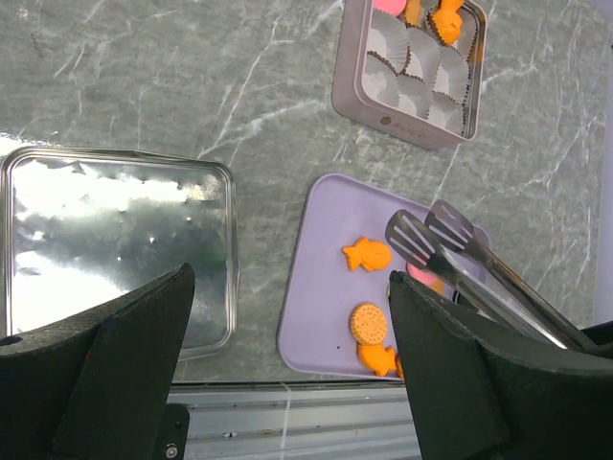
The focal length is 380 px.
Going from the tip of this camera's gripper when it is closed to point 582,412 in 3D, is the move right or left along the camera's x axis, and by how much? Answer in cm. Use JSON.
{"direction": "right", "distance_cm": 4.4}

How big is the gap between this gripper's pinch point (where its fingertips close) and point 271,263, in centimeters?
24.9

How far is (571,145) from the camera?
676 millimetres

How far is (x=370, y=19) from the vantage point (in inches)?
15.60

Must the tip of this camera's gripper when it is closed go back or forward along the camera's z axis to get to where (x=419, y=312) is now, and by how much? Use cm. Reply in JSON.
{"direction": "back", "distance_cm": 3.7}

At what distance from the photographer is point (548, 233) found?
63.5 cm

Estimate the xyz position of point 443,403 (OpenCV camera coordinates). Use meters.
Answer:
(0.034, 0.042, 0.092)

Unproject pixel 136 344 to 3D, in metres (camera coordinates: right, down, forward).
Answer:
(-0.045, 0.030, 0.100)

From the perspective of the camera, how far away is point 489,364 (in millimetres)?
70

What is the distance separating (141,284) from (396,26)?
15.64 inches

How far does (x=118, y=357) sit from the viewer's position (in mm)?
91

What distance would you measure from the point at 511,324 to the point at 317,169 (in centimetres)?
24.6

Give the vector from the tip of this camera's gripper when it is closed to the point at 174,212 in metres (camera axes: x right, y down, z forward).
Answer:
(-0.116, -0.036, 0.200)

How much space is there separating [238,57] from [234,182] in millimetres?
129

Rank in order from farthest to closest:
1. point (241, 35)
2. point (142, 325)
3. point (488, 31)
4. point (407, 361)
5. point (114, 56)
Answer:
1. point (488, 31)
2. point (241, 35)
3. point (114, 56)
4. point (407, 361)
5. point (142, 325)

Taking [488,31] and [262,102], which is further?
[488,31]

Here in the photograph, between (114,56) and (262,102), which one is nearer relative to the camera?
(114,56)

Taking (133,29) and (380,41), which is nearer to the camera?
(133,29)

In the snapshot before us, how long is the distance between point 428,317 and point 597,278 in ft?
2.65

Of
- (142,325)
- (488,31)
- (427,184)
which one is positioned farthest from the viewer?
(488,31)

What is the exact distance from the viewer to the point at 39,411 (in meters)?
0.06

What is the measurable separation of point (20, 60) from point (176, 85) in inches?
4.73

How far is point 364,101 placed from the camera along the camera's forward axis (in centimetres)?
40.0

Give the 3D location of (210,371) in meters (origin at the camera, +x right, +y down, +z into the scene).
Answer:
(-0.093, 0.136, 0.365)

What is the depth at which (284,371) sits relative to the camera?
402 mm

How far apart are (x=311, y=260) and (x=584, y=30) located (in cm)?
72.3

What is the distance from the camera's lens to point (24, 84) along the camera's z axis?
298 mm
